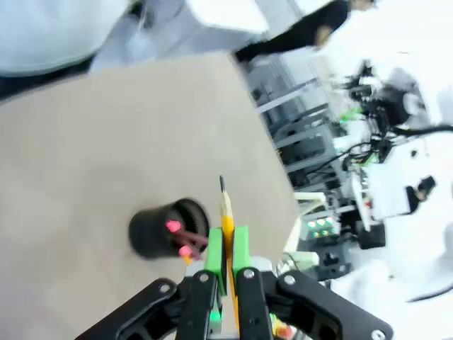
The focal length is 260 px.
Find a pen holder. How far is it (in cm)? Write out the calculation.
Location: (151, 240)
Edge pixels: (161, 206), (176, 255)
Apparent span = sqrt((176 - 161)**2 + (255 - 206)**2) = 51 px
Real span ~ 7.1 cm
Distance = focal length * real span / apparent span = 260 * 7.1 / 51 = 36.2 cm
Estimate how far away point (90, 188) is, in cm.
34.0
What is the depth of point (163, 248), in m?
0.34
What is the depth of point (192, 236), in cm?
35.4
